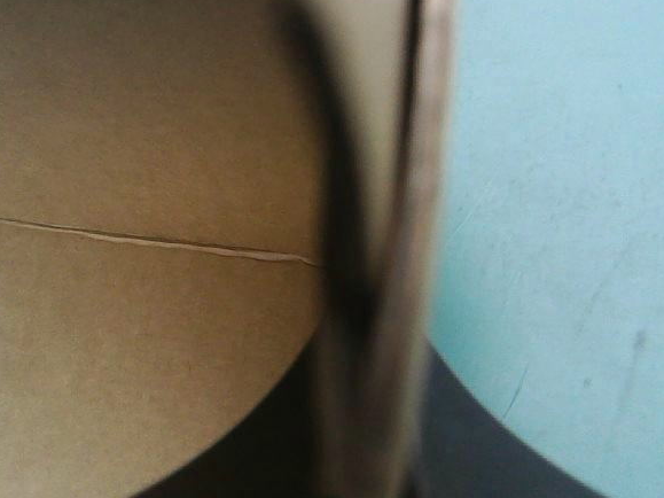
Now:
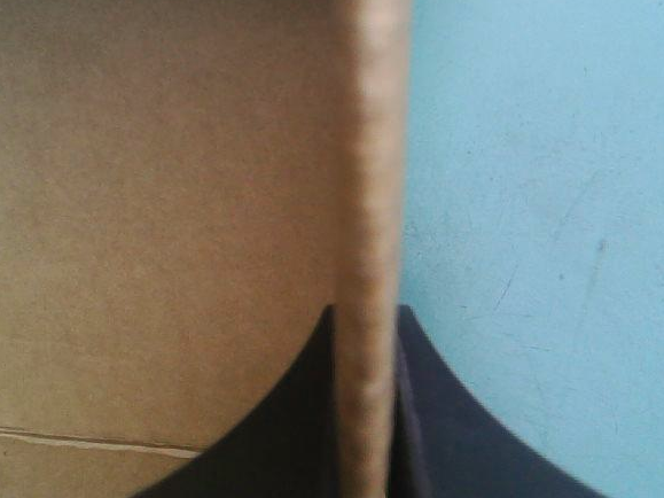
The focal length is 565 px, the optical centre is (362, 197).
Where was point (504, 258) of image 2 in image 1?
[511, 357]
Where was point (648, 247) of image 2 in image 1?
out of view
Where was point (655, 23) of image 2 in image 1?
out of view
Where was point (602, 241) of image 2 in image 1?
[641, 333]
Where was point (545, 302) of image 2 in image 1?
[565, 417]
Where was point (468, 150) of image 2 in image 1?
[461, 207]
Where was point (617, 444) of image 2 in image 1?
out of view
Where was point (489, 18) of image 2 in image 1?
[485, 12]
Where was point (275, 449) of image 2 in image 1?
on the gripper
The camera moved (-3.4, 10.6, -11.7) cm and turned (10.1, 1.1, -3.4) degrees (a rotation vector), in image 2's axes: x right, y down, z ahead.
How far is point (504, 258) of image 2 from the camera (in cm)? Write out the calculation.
Match in image 1: (511, 357)
Lens distortion: small
With the camera's turn undone = (511, 357) rotated by (-10.1, -1.1, 3.4) degrees = (496, 479)
Shift in y = 479 - 258 = 221 px
Pixels from centre = 479 - 197 = 282 px
Depth = (focal length * move down - pixels from centre * move ahead) / shift = (565 * 10.6 - 282 * (-11.7)) / 221 = (5989 - (-3299.4)) / 221 = 9288.4 / 221 = 42.0 cm
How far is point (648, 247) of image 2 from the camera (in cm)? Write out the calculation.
Match in image 1: out of view, so can't triangulate
Depth ~ 41.2 cm
